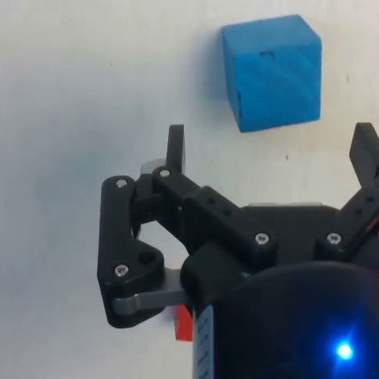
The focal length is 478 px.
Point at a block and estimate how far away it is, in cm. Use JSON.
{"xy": [271, 72], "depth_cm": 27.0}
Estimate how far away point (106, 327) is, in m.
0.463
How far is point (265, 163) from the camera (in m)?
0.366
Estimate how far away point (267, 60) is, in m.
0.266
